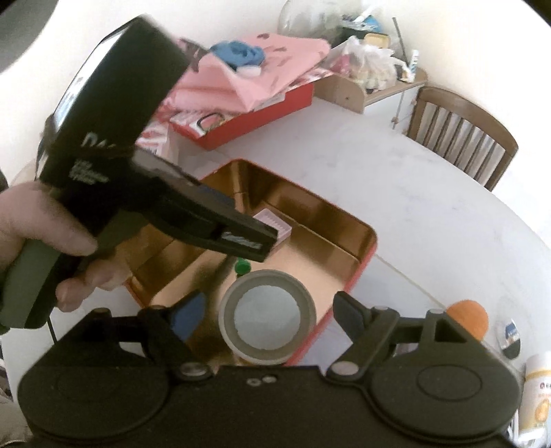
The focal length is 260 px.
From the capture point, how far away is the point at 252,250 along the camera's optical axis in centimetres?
14.3

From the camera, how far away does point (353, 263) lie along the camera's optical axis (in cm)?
26.0

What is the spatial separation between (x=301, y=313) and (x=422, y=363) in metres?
0.148

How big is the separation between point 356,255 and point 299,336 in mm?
115

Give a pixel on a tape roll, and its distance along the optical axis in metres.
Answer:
(268, 326), 0.193 metres

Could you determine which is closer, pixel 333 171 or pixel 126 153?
pixel 126 153

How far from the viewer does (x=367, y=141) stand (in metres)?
0.427

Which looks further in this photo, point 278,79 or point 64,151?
point 278,79

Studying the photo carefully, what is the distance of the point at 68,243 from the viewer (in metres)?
0.091

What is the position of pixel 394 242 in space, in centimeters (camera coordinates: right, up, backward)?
(14.9, -0.8, -28.7)

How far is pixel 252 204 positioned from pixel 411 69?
0.836 m

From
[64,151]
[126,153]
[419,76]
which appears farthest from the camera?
[419,76]

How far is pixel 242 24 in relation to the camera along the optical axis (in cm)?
45.4

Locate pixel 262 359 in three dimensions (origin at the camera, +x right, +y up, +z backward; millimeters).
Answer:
(-7, -92, -176)

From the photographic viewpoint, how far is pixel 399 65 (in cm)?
63.3

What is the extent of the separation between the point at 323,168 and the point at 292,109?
0.197 meters

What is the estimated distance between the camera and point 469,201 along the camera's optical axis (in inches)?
13.29

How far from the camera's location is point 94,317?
0.074 meters
